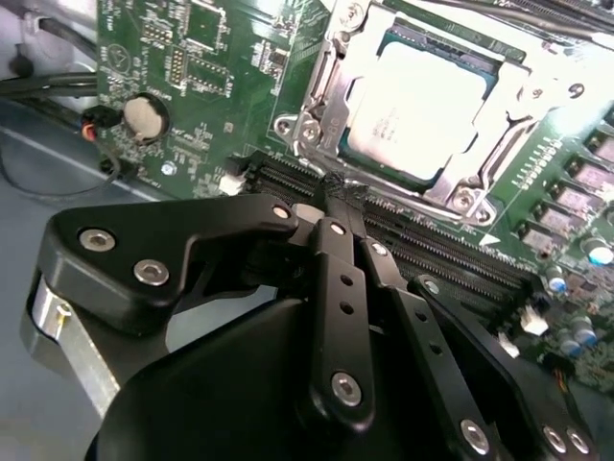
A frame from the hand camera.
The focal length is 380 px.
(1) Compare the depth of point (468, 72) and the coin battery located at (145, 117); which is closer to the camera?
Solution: That would be point (468, 72).
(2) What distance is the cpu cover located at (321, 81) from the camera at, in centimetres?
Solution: About 14.7 centimetres from the camera.
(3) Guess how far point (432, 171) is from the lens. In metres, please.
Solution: Approximately 0.152 metres.
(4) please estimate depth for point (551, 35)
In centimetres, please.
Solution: It's about 12.3 centimetres away.
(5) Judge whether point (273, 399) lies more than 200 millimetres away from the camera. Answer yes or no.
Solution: No
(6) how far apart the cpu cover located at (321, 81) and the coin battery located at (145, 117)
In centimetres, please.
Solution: 8.9 centimetres or so.
